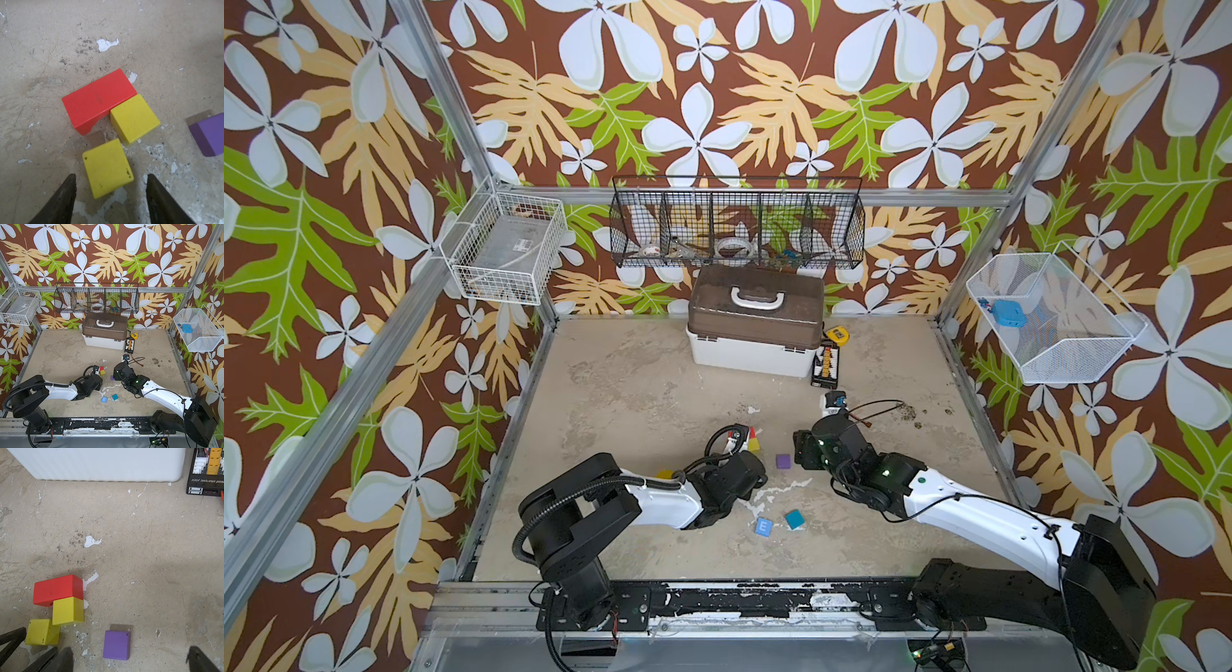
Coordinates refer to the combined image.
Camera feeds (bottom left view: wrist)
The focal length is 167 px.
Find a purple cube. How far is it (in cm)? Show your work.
Position in the image: (116, 645)
Opposite edges: (104, 644), (129, 646)
Span in the image = √((129 - 104)² + (646 - 644)²) = 25 px
True span ≈ 3.2 cm
Distance from the camera = focal length · true span / span in the image = 167 · 3.2 / 25 = 21.4 cm
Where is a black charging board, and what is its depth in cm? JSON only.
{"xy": [214, 455], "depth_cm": 25.8}
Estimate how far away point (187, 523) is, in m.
0.254
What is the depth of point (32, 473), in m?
0.340
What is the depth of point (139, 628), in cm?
21.8
